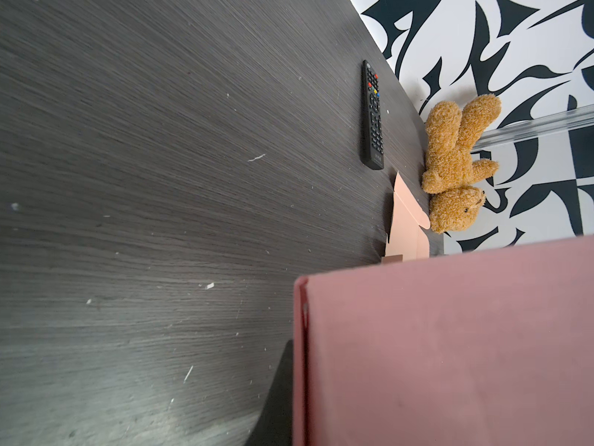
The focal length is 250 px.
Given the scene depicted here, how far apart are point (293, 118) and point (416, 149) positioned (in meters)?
0.436

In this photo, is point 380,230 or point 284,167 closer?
point 284,167

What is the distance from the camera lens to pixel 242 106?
0.764ft

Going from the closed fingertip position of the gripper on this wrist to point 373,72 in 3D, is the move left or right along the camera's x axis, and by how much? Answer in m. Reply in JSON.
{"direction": "right", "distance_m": 0.131}

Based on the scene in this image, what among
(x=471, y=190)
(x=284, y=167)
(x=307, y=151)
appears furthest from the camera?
(x=471, y=190)

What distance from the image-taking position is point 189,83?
0.198m

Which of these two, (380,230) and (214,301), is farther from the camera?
(380,230)

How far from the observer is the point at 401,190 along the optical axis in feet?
1.621

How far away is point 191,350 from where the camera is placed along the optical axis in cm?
18.9

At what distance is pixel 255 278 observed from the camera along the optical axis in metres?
0.233

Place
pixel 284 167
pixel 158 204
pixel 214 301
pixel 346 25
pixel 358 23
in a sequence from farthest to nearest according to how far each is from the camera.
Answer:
pixel 358 23
pixel 346 25
pixel 284 167
pixel 214 301
pixel 158 204

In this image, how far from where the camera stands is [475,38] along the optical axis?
1.565 feet

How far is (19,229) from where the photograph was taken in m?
0.132

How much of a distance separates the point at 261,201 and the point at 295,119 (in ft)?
0.350

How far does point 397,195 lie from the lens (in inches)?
18.62

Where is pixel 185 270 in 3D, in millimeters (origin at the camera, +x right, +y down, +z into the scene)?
(-82, 32, 189)

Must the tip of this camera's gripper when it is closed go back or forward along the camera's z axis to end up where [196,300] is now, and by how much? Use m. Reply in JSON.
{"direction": "forward", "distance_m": 0.098}

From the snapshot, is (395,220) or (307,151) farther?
(395,220)

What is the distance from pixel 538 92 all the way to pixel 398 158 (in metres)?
0.426

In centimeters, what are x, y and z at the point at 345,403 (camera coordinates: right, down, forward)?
(1.0, 3.3, 5.0)

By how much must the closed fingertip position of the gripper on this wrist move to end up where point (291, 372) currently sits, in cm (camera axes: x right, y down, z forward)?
(-0.5, -0.7, -2.2)

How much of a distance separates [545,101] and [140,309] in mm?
920

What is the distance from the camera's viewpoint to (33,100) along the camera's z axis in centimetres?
13.7

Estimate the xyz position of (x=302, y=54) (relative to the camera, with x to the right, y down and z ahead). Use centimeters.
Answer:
(0.7, -19.6, 30.1)

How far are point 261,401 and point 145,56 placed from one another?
275 mm

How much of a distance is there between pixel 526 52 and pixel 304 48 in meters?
0.523

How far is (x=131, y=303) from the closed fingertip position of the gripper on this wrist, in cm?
12.8
